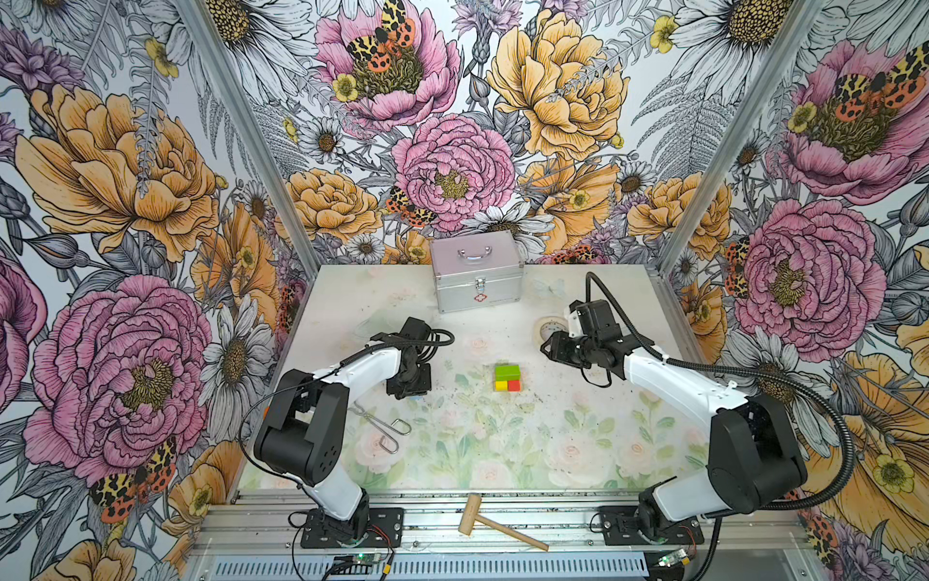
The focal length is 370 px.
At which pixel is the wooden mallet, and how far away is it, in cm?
(470, 515), 75.0 cm
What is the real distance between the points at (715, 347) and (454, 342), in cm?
76.3
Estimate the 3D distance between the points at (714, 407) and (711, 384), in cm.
5.2
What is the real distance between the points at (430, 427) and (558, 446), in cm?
30.8
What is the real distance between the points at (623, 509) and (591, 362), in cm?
32.1
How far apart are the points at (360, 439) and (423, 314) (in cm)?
38.6
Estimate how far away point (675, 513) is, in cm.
62.3
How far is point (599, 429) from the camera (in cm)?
89.5
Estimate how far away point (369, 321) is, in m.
1.091
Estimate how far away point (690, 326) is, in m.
1.150
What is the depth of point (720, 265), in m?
1.015
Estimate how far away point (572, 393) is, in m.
0.951
